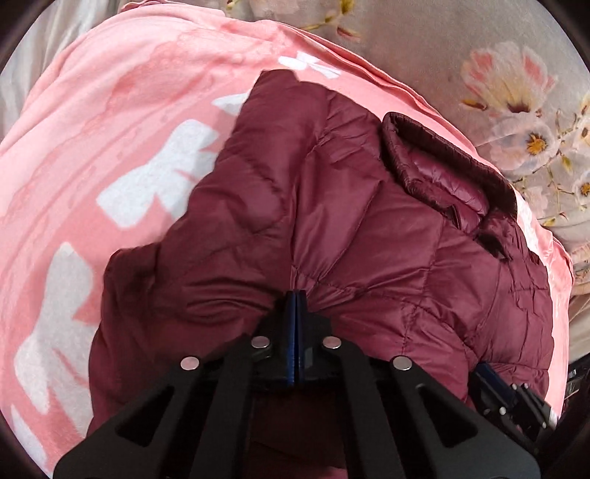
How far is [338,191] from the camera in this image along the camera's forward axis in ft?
0.481

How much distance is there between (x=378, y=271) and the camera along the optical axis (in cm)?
12.6

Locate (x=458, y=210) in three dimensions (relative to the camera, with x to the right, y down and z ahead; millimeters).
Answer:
(179, -32, 201)

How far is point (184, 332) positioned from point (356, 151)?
184mm

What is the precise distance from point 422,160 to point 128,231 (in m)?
0.282

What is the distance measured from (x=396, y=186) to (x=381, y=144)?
0.057 meters

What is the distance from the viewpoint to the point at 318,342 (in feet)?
0.256

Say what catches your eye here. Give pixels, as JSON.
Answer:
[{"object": "pink blanket", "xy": [92, 147]}]

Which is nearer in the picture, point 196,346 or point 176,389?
point 176,389

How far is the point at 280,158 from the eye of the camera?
0.127 m

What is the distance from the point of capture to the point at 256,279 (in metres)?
0.104

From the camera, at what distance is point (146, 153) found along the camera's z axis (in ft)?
0.471

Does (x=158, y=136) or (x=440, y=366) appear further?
(x=158, y=136)

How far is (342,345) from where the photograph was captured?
0.073 meters

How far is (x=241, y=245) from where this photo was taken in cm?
10.7

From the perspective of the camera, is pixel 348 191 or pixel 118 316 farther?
pixel 348 191

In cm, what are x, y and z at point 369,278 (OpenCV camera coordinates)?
(4.3, 2.3, 12.4)

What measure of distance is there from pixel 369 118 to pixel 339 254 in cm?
15.9
